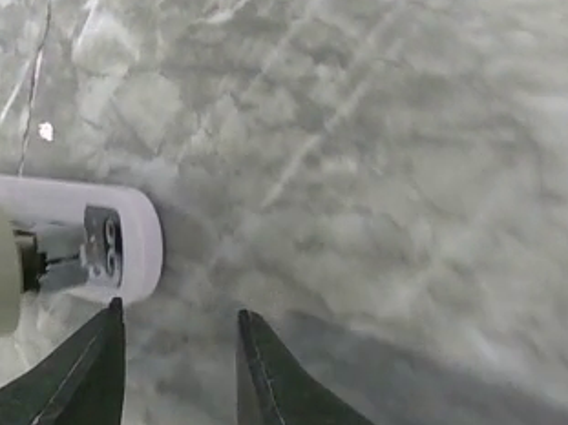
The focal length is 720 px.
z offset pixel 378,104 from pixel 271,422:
4.9 cm
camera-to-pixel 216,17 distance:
15.7 cm
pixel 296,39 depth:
14.6 cm
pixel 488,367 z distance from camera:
13.1 cm
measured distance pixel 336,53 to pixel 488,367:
6.4 cm
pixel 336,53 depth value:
14.1 cm
